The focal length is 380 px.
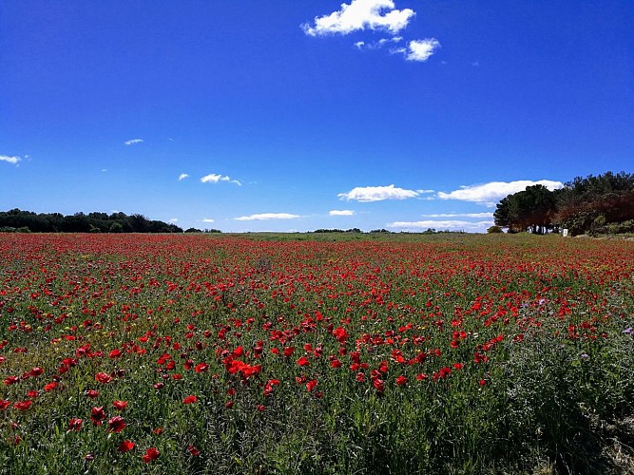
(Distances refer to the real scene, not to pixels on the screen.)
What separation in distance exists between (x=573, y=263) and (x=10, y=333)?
16.1 metres

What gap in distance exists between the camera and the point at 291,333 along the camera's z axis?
456 cm

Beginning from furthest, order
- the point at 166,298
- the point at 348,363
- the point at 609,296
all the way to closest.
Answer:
1. the point at 166,298
2. the point at 609,296
3. the point at 348,363

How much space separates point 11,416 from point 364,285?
719 centimetres

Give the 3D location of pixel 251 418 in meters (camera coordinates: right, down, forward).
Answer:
(-0.57, 1.56, 3.25)

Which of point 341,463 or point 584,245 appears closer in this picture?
point 341,463

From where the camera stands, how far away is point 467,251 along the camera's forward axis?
19.8 metres

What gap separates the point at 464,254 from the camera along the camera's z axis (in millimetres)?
17484

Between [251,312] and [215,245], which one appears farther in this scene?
[215,245]

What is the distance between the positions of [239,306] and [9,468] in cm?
452

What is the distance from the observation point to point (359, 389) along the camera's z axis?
12.4ft

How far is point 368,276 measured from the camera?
9883mm

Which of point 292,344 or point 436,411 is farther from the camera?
point 292,344

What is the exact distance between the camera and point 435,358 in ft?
14.9

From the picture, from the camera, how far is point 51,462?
2654 millimetres

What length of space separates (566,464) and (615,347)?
71.7 inches

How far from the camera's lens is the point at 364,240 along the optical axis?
94.8 ft

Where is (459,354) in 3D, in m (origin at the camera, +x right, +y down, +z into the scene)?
(1.84, 1.51, 4.86)

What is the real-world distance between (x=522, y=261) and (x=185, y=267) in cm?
1214

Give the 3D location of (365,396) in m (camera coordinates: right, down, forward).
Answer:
(0.45, 1.47, 3.47)

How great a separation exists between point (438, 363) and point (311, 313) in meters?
2.72

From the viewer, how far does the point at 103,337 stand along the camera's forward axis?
216 inches

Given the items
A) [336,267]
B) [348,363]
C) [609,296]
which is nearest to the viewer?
[348,363]
